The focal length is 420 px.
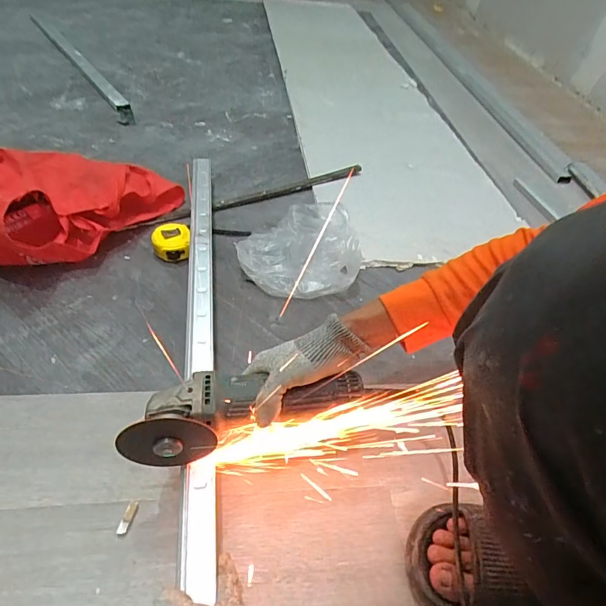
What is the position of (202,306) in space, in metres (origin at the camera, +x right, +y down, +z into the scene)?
(-0.157, 0.005, 0.651)

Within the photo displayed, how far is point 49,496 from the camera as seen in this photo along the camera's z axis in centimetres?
50.3

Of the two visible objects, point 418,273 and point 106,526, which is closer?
point 106,526

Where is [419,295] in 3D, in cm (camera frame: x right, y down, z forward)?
(13.3, -0.9, 47.7)

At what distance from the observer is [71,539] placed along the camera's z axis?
0.474 meters

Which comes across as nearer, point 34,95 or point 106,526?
point 106,526

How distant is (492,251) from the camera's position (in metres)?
0.476

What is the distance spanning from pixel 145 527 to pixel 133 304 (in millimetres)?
363

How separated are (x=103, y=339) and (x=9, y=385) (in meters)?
0.137

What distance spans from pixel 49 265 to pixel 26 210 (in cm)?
12.9

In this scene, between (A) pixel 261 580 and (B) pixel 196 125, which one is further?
(B) pixel 196 125

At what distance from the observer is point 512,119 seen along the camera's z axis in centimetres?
151.9

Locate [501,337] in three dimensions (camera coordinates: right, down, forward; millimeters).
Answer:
(88, 15, 184)

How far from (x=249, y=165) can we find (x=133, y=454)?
798mm

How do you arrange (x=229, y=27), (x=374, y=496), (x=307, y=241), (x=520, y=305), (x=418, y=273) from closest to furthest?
(x=520, y=305), (x=374, y=496), (x=307, y=241), (x=418, y=273), (x=229, y=27)

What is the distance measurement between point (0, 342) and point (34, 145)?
26.54 inches

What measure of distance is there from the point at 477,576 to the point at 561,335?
408 mm

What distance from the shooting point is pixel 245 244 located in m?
0.793

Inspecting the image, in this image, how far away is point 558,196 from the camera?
1.156 m

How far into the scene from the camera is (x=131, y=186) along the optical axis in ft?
2.819

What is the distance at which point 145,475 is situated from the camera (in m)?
0.528

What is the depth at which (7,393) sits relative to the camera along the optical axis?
58.7 centimetres

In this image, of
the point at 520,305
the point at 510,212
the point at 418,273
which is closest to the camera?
the point at 520,305
